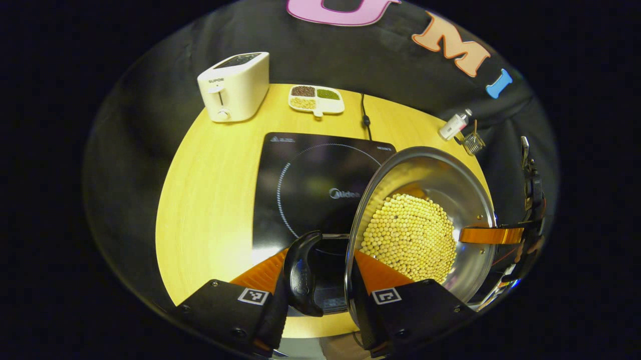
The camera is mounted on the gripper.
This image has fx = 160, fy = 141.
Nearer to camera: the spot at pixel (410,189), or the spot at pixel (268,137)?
That's the spot at pixel (410,189).
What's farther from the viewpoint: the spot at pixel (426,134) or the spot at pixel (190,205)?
The spot at pixel (426,134) is the more distant one.
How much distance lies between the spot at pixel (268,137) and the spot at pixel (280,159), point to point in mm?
Roughly 59 mm in a straight line.
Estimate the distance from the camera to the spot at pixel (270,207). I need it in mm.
That's 209 mm.
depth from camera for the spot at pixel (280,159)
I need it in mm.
Looks like 244 mm.
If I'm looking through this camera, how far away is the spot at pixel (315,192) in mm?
Close to 230 mm.
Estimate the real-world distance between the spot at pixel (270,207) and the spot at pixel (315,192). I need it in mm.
It's about 69 mm.
